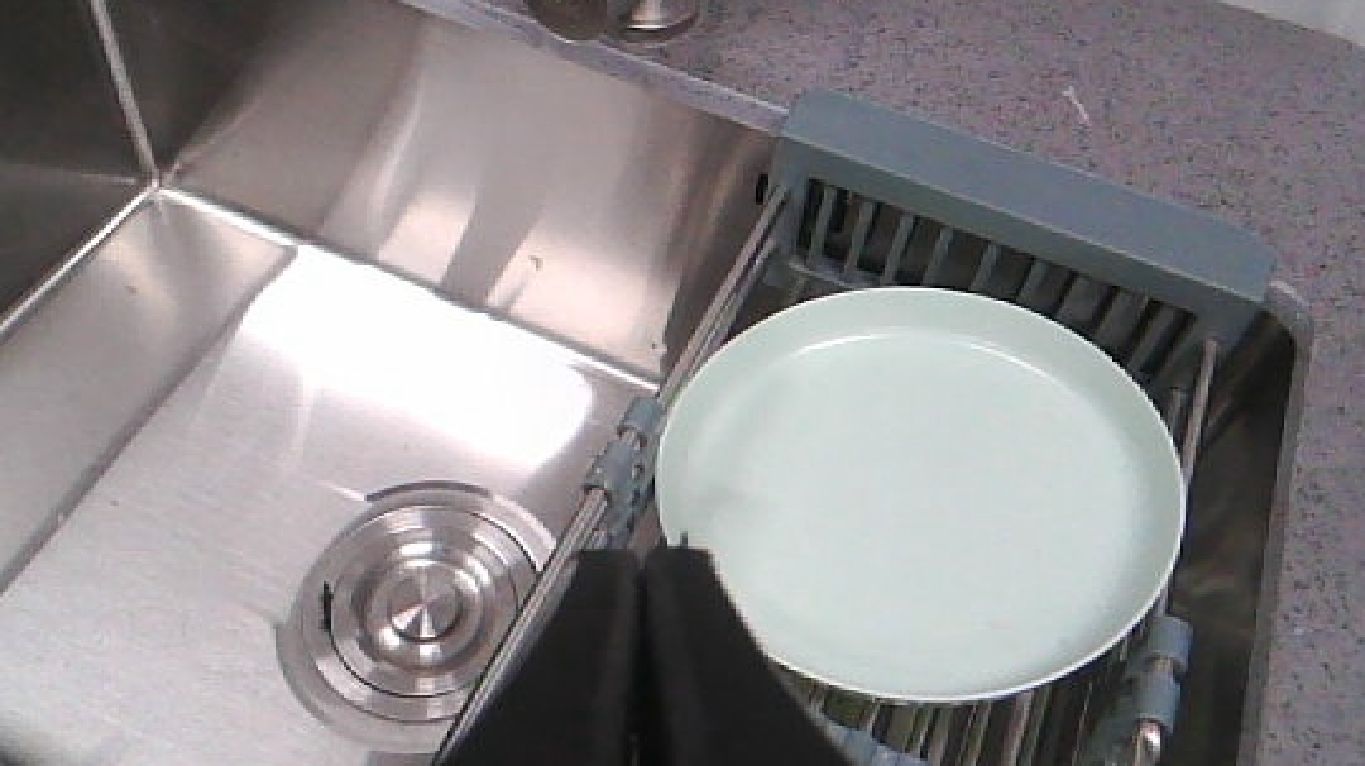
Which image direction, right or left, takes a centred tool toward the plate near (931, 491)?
Right
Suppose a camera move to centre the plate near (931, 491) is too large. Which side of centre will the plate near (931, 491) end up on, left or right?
Left
